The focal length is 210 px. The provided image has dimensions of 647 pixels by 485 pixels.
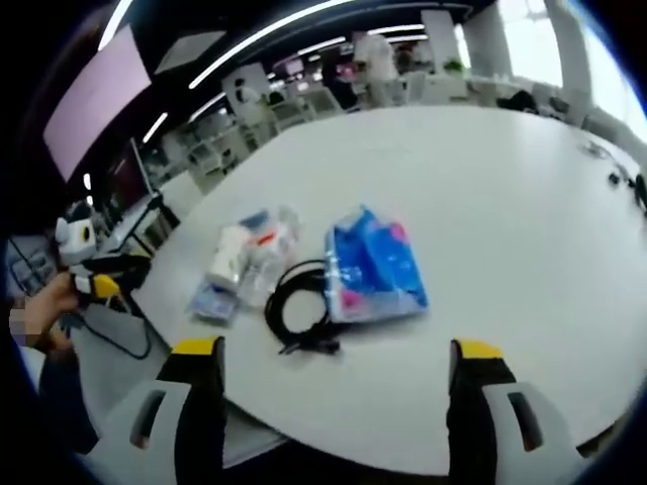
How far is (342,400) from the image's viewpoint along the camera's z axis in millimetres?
165

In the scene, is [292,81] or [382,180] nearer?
[382,180]

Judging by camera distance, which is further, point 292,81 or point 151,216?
point 292,81

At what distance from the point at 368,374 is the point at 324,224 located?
0.244m

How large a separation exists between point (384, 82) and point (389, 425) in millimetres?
2932

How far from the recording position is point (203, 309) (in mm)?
272

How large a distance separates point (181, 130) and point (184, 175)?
11.401ft

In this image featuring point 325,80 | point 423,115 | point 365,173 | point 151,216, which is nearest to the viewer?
point 365,173

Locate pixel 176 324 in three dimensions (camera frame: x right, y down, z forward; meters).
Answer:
(-0.285, 0.141, 0.291)

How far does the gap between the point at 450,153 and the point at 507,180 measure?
161 mm

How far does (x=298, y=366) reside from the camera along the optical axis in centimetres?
20.2

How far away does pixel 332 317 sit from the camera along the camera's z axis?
19.6 centimetres

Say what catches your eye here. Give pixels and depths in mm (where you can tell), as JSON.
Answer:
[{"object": "black cable", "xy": [298, 304]}, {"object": "blue packet", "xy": [375, 267], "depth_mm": 203}]

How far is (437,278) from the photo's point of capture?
0.227 m

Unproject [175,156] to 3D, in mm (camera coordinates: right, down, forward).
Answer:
(-3734, -2133, 3673)

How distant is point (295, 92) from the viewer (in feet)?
9.586

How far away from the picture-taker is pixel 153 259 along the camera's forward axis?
20.74 inches

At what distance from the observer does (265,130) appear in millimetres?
3028
